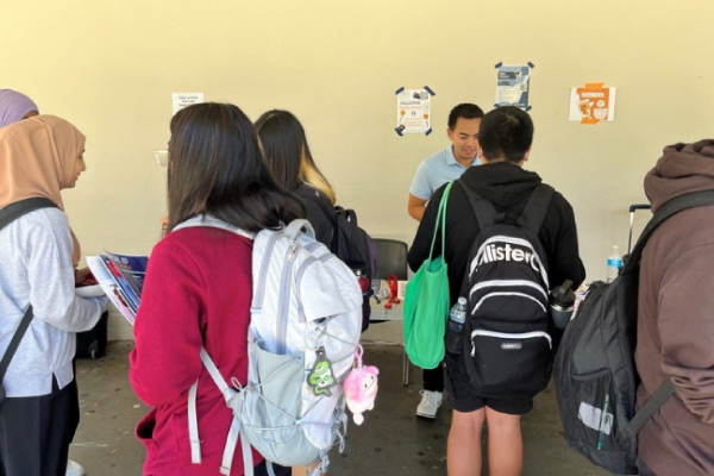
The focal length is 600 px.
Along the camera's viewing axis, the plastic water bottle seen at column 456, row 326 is 1.56 meters out.
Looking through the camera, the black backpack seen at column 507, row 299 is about 1.42 meters away.
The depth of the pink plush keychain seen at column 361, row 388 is 1.12 meters.
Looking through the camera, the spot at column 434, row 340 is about 1.59 meters away.
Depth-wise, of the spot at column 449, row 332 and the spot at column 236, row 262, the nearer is the spot at column 236, row 262.
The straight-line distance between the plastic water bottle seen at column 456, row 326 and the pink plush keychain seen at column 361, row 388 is 0.51 meters.
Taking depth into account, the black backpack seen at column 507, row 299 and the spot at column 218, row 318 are 0.69 meters apart.
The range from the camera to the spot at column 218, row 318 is 1.07 meters.
